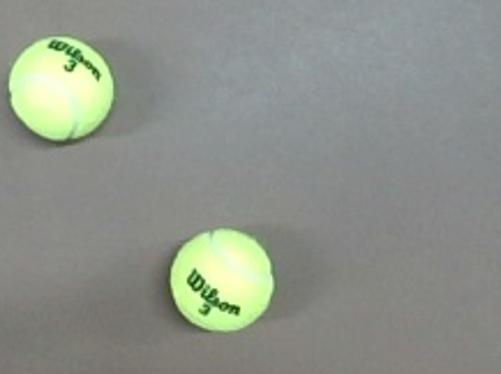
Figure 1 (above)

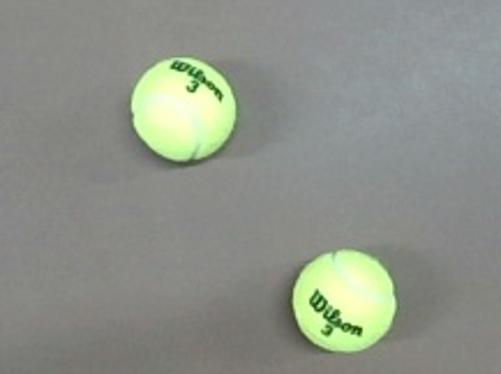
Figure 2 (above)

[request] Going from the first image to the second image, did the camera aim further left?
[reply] Yes
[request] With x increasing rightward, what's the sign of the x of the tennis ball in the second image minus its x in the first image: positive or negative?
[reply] Positive
